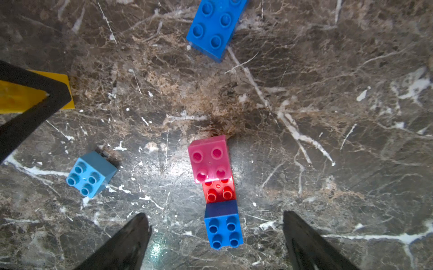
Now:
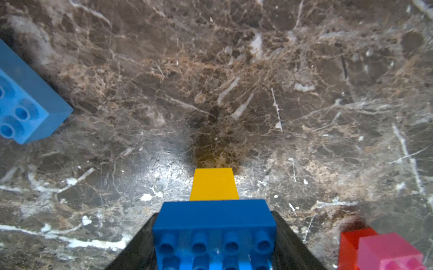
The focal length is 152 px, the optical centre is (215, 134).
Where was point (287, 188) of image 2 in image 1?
[136, 100]
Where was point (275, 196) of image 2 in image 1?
[127, 109]
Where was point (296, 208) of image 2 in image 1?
[149, 123]
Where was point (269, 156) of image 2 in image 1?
[111, 68]
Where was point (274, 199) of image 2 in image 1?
[126, 112]
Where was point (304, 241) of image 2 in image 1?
[167, 159]
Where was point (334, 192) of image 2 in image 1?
[179, 105]
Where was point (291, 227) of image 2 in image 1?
[150, 143]
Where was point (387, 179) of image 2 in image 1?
[227, 91]
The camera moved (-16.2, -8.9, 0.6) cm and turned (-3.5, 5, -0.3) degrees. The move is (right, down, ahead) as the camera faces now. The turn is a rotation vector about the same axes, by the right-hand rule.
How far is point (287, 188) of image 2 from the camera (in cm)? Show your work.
Match in image 1: (136, 100)
Lens distortion: small
With the camera's turn undone = (136, 100) rotated by (3.5, -5, 0.3) degrees = (117, 88)
Parallax in x = 117 - 287 = -170 px
Pixels from centre = 117 - 215 = -98 px
Depth = (focal length * move right - pixels from centre * move ahead) / parallax = (152 * (-16.2) - (-98) * 0.6) / (-170) = (-2462.4 - (-58.8)) / (-170) = -2403.6 / (-170) = 14.1 cm
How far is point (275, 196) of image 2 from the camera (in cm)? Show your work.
Match in image 1: (127, 109)
Lens distortion: small
With the camera's turn undone = (127, 109) rotated by (3.5, -5, 0.3) degrees = (107, 97)
Parallax in x = 107 - 275 = -168 px
Pixels from centre = 107 - 215 = -108 px
Depth = (focal length * move right - pixels from centre * move ahead) / parallax = (152 * (-16.2) - (-108) * 0.6) / (-168) = (-2462.4 - (-64.8)) / (-168) = -2397.6 / (-168) = 14.3 cm
